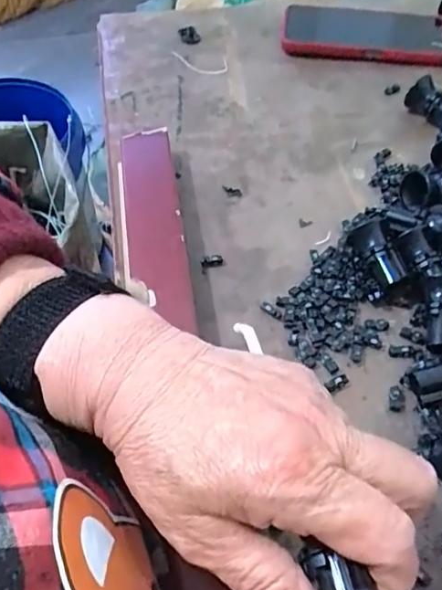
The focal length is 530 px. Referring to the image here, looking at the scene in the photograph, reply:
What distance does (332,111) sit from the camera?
482 mm

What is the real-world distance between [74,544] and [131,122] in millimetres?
371

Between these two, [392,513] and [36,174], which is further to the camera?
[36,174]

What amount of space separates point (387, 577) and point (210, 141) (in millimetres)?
370

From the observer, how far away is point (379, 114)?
1.576ft

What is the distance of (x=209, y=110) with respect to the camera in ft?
1.569

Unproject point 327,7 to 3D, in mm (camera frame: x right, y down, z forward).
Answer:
(115, -312, 570)

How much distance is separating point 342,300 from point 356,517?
204 mm

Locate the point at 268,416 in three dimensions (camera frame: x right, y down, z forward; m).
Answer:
(0.016, 0.041, 0.181)

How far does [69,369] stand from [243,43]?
1.508ft

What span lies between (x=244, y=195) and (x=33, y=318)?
240 mm

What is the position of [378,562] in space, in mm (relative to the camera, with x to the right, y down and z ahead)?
(49, 82, 166)

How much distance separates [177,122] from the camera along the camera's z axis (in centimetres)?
46.8

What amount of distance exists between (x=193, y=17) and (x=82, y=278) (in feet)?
1.468

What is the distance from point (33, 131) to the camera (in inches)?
24.30

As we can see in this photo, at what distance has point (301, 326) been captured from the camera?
0.346m

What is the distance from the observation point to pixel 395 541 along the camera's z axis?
16.6cm

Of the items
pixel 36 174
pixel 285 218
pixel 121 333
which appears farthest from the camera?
pixel 36 174

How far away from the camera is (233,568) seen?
7.11 inches

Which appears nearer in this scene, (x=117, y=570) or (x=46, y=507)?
(x=46, y=507)

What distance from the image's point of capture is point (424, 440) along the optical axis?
30.0cm

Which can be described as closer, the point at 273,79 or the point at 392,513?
the point at 392,513

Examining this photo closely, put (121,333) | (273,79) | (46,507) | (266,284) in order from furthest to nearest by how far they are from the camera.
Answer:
(273,79), (266,284), (121,333), (46,507)
